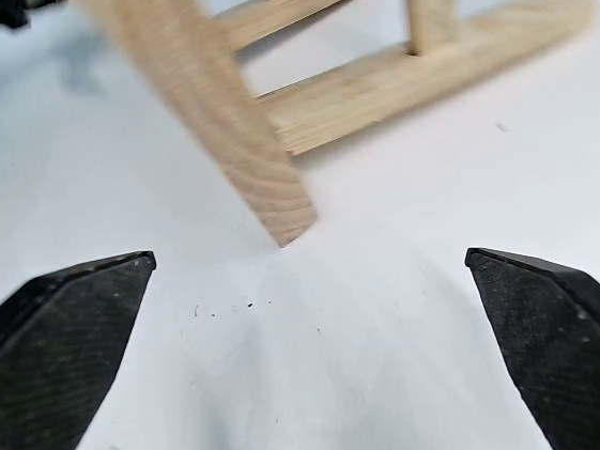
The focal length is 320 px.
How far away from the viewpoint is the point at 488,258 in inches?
3.50

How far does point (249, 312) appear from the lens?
0.14 metres

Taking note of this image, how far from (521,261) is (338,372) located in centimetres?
7.3

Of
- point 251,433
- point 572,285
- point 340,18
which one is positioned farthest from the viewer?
point 340,18

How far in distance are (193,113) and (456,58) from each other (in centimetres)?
14.2

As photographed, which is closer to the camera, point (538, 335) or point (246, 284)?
point (538, 335)

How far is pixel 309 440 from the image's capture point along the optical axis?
10.6 centimetres

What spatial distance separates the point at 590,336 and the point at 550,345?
0.01m

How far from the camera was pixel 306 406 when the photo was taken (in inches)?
4.42

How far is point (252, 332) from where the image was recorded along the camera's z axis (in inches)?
5.20

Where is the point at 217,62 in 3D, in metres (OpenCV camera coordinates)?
(-0.025, -0.049, 0.102)

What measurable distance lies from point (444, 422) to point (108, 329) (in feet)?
0.34

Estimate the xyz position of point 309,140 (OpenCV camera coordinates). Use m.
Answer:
(0.005, -0.043, 0.171)

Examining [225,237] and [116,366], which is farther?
[225,237]

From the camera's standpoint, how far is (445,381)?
11.0 centimetres

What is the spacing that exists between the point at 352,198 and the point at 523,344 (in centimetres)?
10.7

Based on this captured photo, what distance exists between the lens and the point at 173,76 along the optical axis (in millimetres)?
98

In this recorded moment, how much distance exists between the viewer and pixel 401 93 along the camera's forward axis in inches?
6.79

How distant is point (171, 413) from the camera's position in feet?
0.38

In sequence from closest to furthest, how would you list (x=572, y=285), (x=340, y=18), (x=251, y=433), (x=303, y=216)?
(x=572, y=285) < (x=251, y=433) < (x=303, y=216) < (x=340, y=18)

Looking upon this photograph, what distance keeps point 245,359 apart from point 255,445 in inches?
1.16

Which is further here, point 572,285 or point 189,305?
point 189,305

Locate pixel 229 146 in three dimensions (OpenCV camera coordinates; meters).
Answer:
(-0.025, -0.028, 0.118)
